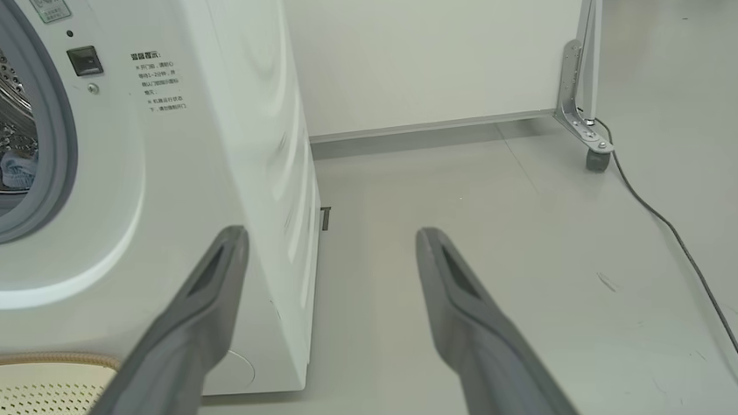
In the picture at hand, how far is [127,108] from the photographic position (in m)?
0.330

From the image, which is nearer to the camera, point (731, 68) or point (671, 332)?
point (671, 332)

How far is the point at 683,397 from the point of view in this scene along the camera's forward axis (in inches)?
21.37

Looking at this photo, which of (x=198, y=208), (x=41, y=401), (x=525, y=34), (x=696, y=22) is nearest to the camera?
(x=198, y=208)

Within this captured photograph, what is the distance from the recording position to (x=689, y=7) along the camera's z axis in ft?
6.697

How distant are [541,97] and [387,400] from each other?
30.59 inches

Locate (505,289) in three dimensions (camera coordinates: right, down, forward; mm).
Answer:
(216, 132, 721)

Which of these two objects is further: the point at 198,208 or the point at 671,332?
the point at 671,332

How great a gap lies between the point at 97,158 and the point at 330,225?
587 millimetres

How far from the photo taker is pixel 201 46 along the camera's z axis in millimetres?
319

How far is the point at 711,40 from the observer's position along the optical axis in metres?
1.639

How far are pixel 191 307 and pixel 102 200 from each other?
0.377 m

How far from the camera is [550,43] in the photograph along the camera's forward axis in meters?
0.973

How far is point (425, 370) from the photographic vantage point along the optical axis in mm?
602

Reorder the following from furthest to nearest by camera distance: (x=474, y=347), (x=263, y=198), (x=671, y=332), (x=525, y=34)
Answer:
(x=525, y=34)
(x=671, y=332)
(x=263, y=198)
(x=474, y=347)

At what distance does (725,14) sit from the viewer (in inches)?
75.17

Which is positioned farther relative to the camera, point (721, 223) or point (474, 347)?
point (721, 223)

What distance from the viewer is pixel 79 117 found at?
1.128 feet

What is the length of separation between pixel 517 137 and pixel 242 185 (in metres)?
0.931

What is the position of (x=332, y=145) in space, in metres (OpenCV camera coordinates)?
(-0.112, -0.180, 1.251)

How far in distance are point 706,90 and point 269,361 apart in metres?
1.387

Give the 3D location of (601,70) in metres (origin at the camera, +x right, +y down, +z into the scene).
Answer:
(0.740, -0.440, 1.504)

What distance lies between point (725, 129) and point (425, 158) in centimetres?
68.4
